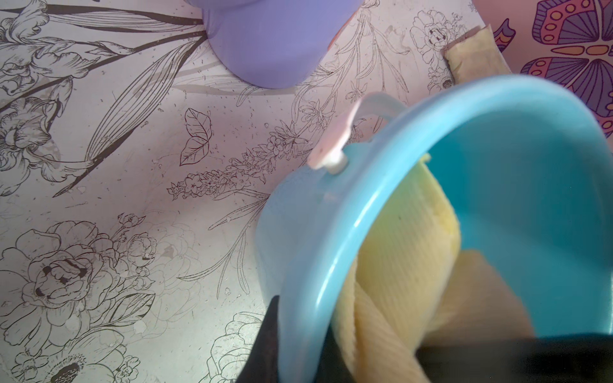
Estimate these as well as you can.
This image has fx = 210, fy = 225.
**Let me know the depth of the point at (148, 106). I need it in inches. Leave out the unit.**
9.7

**Is the point at (144, 247) nearer than 19 in to the camera or not?**
Yes

**How far does the point at (180, 204) lie from the point of view of this shot? I need it in inches. Leave out the unit.**
9.5

**Which is the more faraway one, the point at (195, 250) or the point at (282, 124)?**
point at (282, 124)

